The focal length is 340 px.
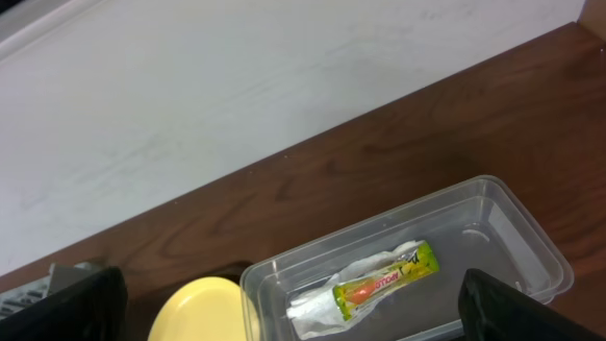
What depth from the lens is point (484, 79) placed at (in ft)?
1.880

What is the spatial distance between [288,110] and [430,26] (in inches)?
9.82

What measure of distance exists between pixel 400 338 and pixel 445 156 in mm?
270

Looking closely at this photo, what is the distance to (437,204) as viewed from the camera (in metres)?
0.409

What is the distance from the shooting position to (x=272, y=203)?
58.5 cm

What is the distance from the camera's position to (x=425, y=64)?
56.5 centimetres

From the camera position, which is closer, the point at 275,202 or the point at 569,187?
the point at 569,187

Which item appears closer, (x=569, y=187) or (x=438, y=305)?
(x=438, y=305)

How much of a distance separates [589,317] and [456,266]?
0.433 feet

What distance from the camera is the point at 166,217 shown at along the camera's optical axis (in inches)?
25.71

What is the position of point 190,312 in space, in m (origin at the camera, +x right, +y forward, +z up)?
(-0.178, 0.521, -0.223)

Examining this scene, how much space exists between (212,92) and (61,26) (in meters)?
0.199

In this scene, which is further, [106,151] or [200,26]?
[106,151]

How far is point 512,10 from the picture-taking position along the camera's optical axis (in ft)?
1.731

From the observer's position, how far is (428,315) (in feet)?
1.346

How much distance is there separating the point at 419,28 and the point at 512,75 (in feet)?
0.596

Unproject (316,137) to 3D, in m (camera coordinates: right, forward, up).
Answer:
(0.023, 0.632, 0.062)

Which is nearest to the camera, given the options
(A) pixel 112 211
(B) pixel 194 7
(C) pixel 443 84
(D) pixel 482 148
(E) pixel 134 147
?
(B) pixel 194 7

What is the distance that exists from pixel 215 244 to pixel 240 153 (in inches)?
6.63

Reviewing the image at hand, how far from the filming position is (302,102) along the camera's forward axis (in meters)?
0.565

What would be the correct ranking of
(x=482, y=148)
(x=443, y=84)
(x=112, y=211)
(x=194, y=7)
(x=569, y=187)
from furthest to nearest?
1. (x=112, y=211)
2. (x=443, y=84)
3. (x=482, y=148)
4. (x=569, y=187)
5. (x=194, y=7)

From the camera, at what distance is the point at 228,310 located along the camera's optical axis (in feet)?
1.643

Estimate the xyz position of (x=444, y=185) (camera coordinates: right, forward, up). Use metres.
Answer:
(0.205, 0.500, -0.021)
